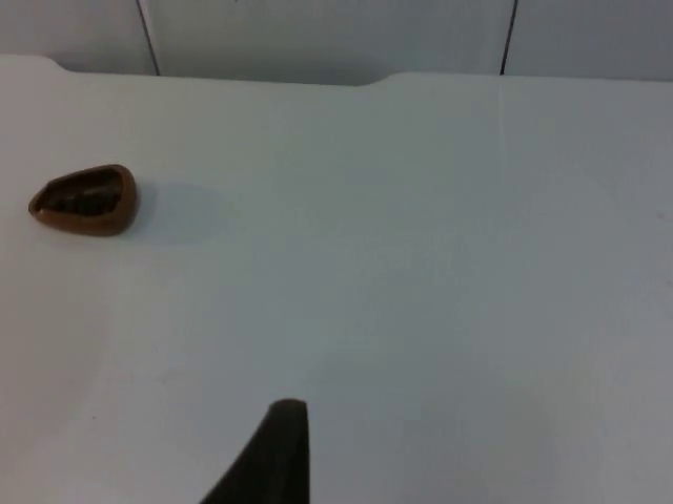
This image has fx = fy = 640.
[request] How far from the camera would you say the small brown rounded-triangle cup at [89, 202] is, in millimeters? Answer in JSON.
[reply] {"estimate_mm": 591}
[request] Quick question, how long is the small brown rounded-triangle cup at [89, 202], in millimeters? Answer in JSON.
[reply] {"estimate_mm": 94}
